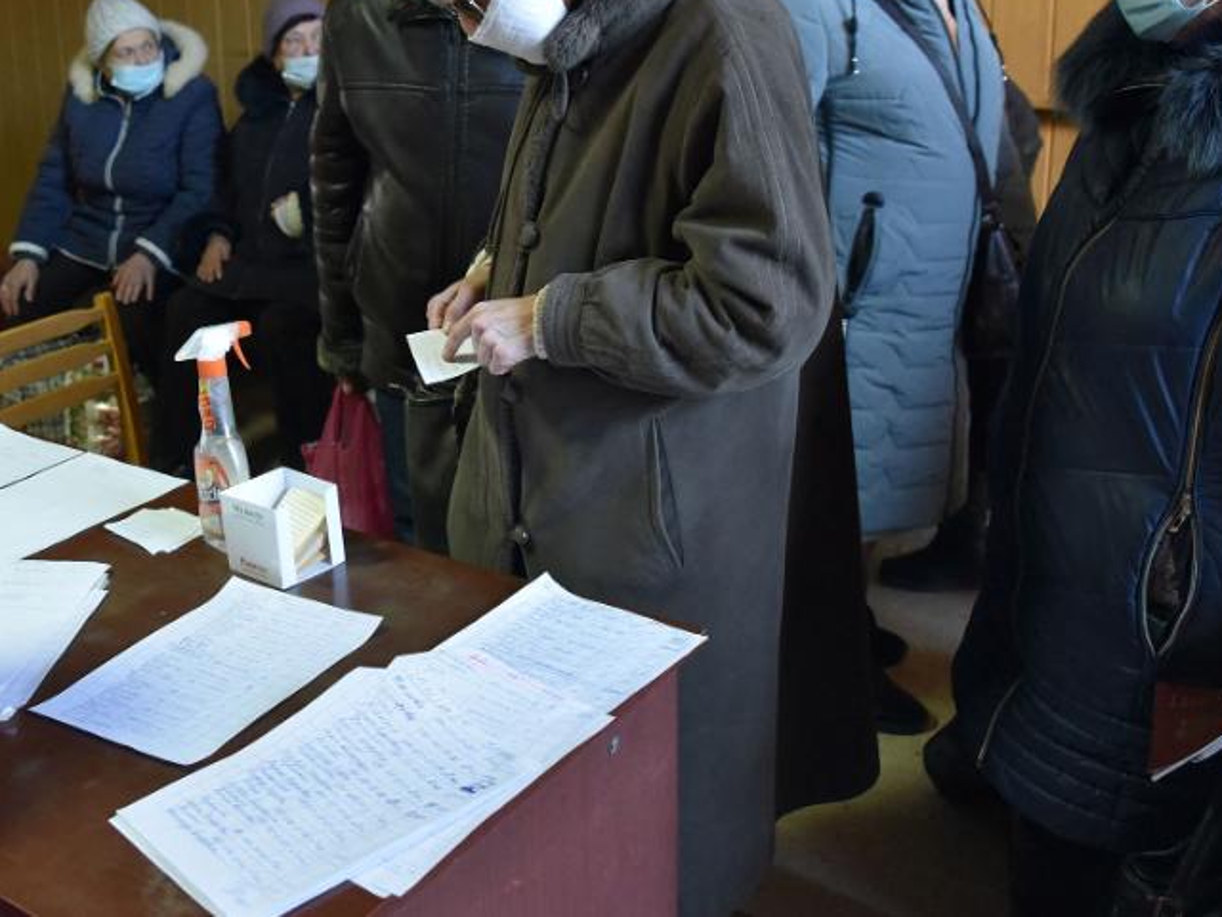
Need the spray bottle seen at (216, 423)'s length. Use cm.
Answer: 23.6cm.
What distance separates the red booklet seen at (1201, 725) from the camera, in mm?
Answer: 1720mm.
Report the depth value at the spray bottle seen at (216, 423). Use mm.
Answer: 1907mm.
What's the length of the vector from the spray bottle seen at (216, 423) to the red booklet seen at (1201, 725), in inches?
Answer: 40.2in.
